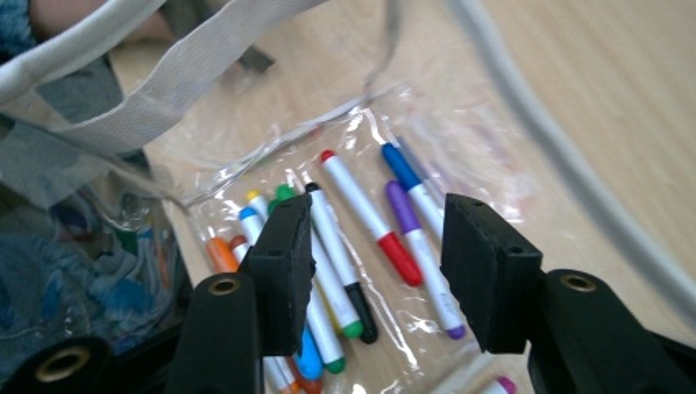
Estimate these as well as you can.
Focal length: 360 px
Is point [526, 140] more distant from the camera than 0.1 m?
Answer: Yes.
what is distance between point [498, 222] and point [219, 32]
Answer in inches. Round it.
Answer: ~6 in.
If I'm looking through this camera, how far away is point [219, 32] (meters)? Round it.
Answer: ~0.18 m.
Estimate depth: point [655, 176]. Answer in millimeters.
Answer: ~322 mm.
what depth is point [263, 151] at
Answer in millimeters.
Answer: ~316 mm.
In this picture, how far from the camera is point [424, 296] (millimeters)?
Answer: ~289 mm.
